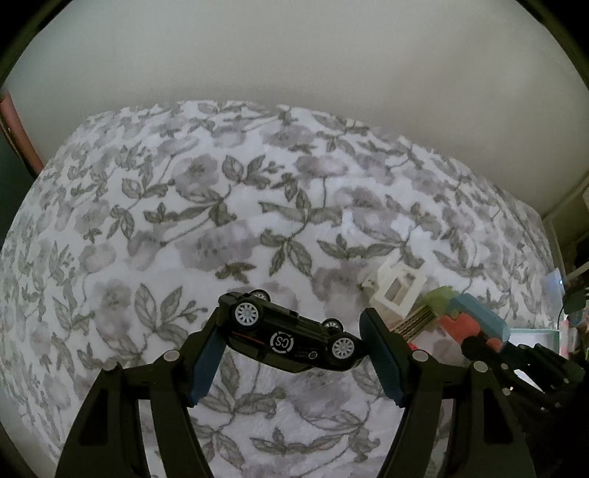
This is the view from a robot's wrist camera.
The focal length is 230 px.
Is the distance from the camera to the floral bedspread located at 221,221 greater than the distance to the black toy car located at 293,336? Write 1 for yes and 0 for no.
Answer: 1
Compute the depth of the white plastic holder located at 396,287 in camera coordinates.
Answer: 18.6 centimetres
Of pixel 377,341 and pixel 369,100, which one is farther from the camera?
Answer: pixel 369,100
Verify: pixel 124,198 has smaller depth from the camera than pixel 198,410. Write 1 for yes and 0 for no.
Answer: 0
